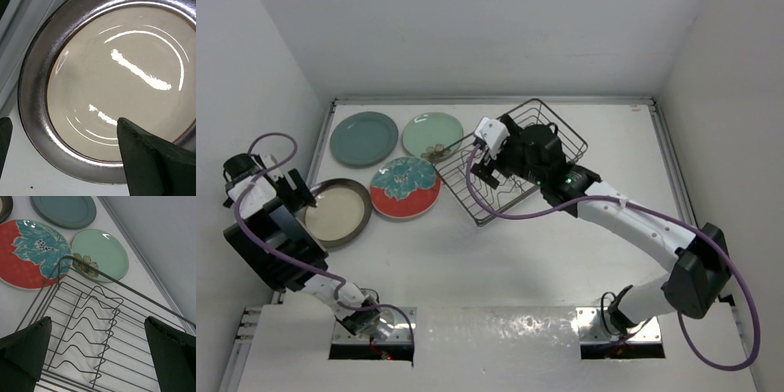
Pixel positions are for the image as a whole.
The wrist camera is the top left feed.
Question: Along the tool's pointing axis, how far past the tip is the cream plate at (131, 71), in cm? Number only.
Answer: 8.0

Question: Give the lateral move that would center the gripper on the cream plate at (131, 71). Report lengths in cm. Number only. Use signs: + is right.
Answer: 7.2

